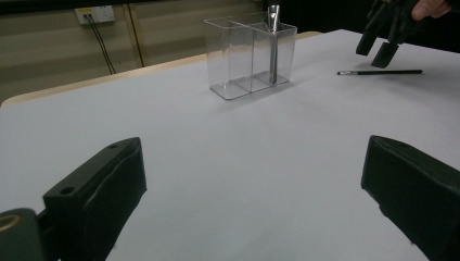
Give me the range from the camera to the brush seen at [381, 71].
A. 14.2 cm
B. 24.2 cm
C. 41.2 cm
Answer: C
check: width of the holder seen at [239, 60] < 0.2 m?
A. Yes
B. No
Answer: A
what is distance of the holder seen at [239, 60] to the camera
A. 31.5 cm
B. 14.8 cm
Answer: A
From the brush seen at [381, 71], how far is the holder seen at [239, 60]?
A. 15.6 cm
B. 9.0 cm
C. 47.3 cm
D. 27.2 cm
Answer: D
